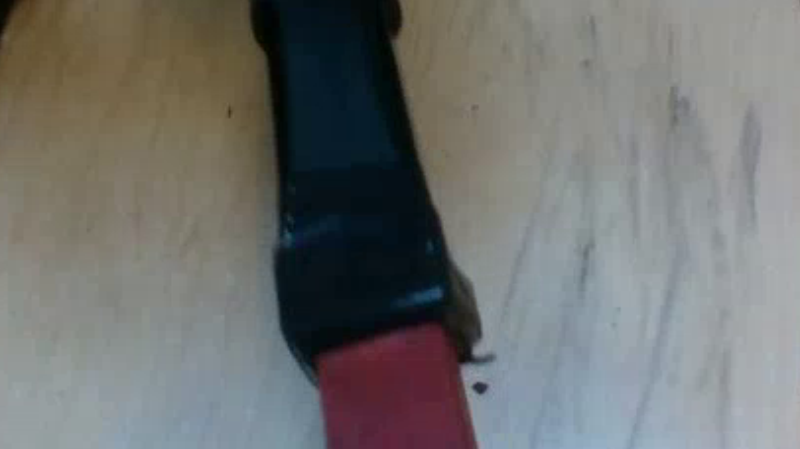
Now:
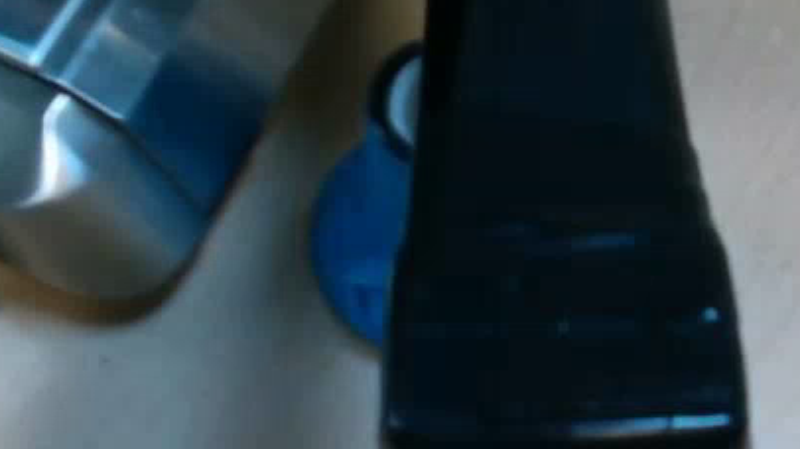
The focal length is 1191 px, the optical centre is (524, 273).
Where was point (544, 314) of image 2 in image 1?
moved
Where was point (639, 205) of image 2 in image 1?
moved
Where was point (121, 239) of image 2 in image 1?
out of view
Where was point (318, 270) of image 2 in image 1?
out of view
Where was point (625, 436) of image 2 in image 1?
moved
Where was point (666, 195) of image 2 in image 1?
moved
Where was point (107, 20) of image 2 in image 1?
out of view
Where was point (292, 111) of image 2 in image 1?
out of view
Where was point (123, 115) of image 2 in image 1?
out of view
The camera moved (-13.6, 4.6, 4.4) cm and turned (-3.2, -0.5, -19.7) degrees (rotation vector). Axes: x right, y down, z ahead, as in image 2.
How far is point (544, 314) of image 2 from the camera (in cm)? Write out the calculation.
In image 1: it moved, so can't triangulate
Depth by eye ≈ 8.6 cm
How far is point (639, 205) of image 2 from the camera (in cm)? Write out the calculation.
In image 1: it moved, so can't triangulate
Depth by eye ≈ 9.1 cm
